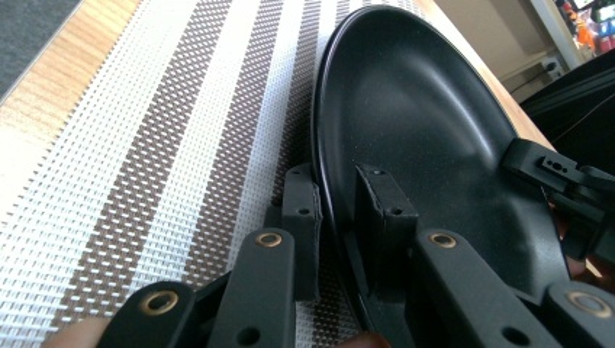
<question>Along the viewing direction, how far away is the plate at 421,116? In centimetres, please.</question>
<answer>20.0 centimetres</answer>
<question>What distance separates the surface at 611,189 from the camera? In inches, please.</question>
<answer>7.4 inches</answer>
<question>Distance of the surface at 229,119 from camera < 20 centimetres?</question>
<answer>yep</answer>
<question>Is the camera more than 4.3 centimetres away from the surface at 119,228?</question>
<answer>yep</answer>
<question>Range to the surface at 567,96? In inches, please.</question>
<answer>47.7 inches</answer>
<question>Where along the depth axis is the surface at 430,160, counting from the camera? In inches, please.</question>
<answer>7.5 inches</answer>
